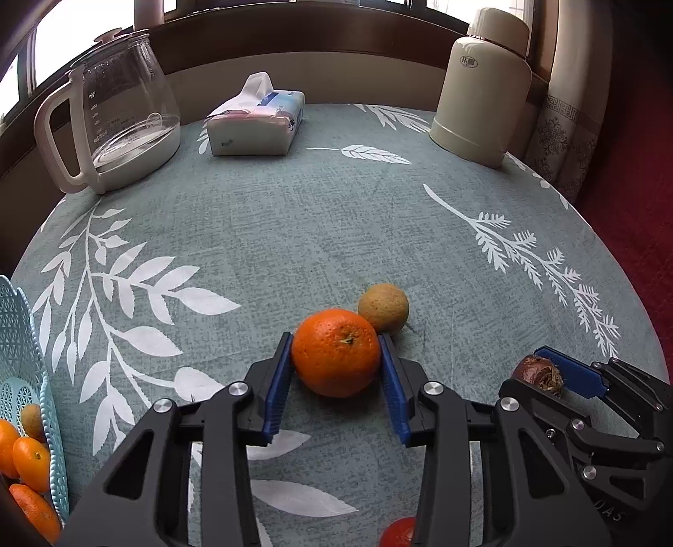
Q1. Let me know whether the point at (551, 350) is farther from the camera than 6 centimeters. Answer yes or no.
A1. yes

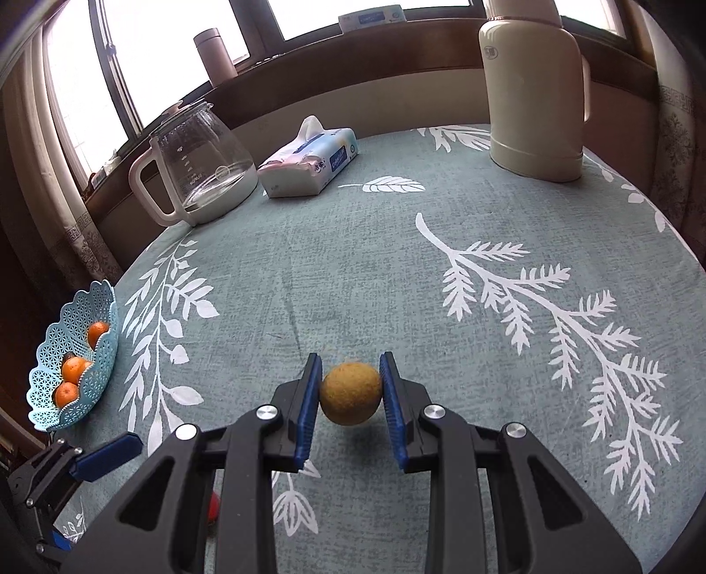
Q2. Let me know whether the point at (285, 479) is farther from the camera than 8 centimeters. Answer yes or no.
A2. yes

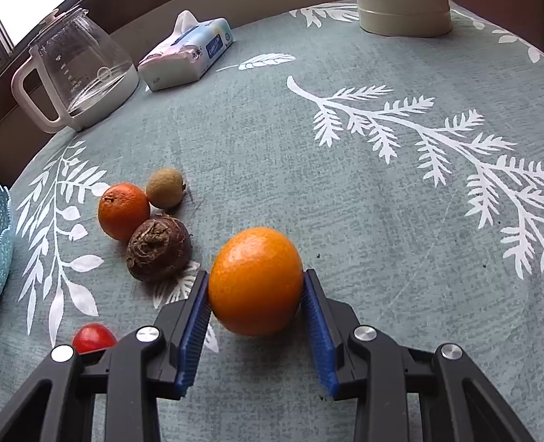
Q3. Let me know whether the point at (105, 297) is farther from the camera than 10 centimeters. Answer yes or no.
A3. yes

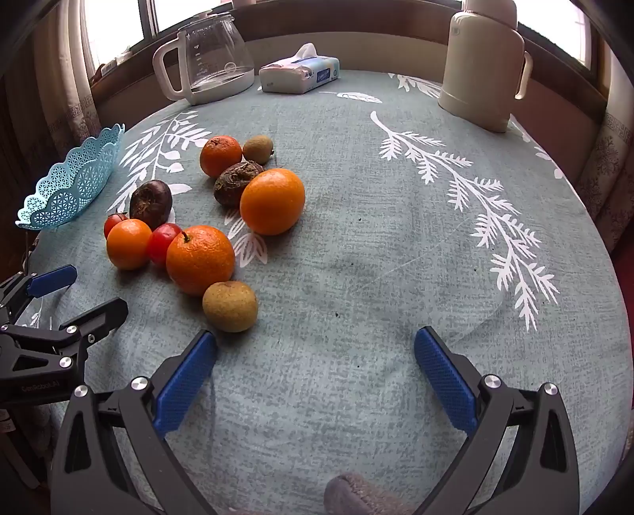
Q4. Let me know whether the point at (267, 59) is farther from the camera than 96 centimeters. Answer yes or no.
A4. no

